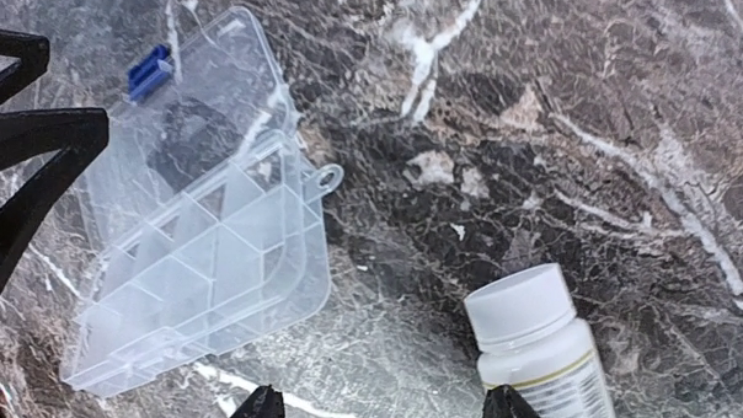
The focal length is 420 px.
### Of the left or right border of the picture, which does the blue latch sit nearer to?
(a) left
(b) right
a

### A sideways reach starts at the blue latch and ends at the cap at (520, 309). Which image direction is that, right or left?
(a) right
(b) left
a

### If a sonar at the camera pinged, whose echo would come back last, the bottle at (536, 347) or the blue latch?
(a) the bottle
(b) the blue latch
b

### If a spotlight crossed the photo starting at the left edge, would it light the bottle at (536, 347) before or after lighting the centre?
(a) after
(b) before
a

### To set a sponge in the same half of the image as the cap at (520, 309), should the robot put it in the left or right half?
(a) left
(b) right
b

